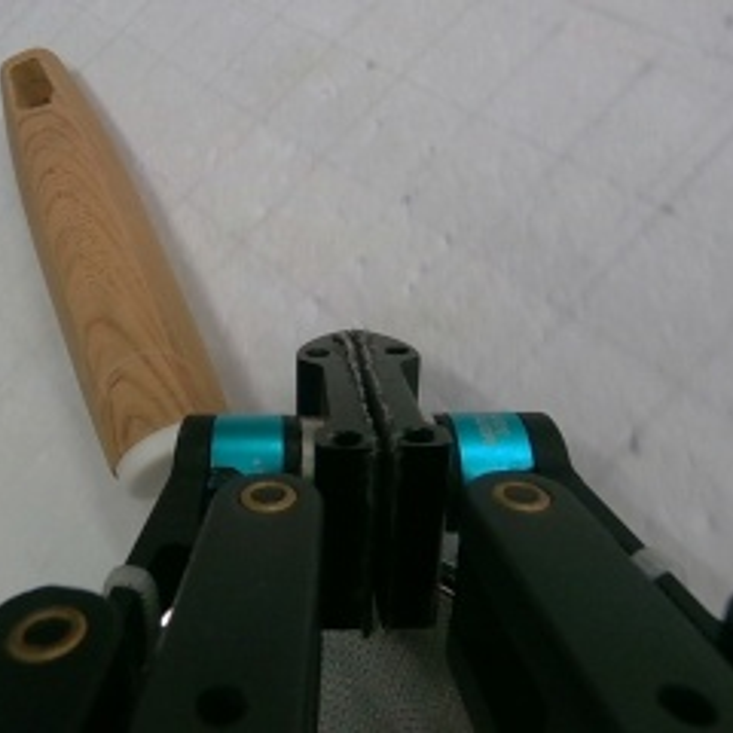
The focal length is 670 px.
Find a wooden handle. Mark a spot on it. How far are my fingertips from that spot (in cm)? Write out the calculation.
Where the fingertips would meet: at (336, 404), depth: about 11.2 cm
Wooden handle: at (148, 377), depth: about 11.6 cm
Forward = object depth - fingertip depth = 11.6 - 11.2 = 0.4 cm
Right of the fingertips: about -3.2 cm
Down from the fingertips: about -0.5 cm
Total distance = sqrt(forward^2 + right^2 + down^2) = sqrt(0.4^2 + (-3.2)^2 + (-0.5)^2) = 3.3 cm
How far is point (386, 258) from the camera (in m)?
0.12
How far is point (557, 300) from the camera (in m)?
0.11
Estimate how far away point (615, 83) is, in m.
0.12
